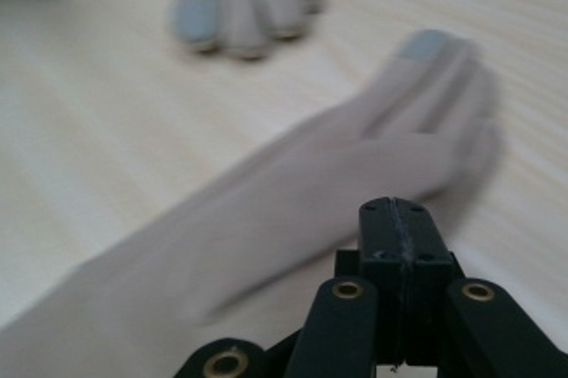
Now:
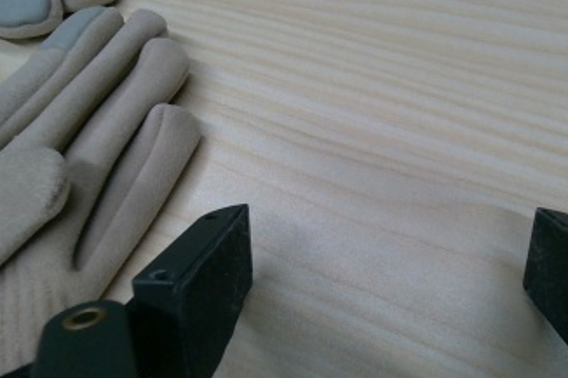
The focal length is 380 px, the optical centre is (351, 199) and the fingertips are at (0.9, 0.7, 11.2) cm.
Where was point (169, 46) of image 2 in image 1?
[484, 76]
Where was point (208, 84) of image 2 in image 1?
[507, 110]
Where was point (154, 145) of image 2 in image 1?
[482, 149]
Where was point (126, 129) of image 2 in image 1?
[466, 133]
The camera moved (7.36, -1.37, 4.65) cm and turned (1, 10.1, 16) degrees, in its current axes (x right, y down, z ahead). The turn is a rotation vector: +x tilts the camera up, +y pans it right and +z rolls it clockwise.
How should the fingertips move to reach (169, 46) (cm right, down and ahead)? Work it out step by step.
Match in image 1: (484, 76)
Lens distortion: small
Corrected for the turn = (484, 76) rotated by (-1, -10.1, -16) degrees = (377, 66)
Disparity in x = 377 - 169 = 208 px
Pixels from centre = 377 - 351 = 26 px
Depth = (focal length × move right - pixels from centre × move ahead) / disparity = (380 × 7.36 - 26 × 4.65) / 208 = (2796.8 - 120.9) / 208 = 2675.9 / 208 = 12.9 cm
Right of the camera = (x - centre x) × depth / focal length = (169 - 351) × 12.9 / 380 = -6.2 cm
Down from the camera = (y - centre y) × depth / focal length = (46 - 199) × 12.9 / 380 = -5.2 cm
Offset = (right, down, depth) - fingertips = (-6.2, -5.2, 12.9) - (0.9, 0.7, 11.2) = (-7.1, -5.9, 1.7) cm
If I closed now, would that point be between the fingertips? no
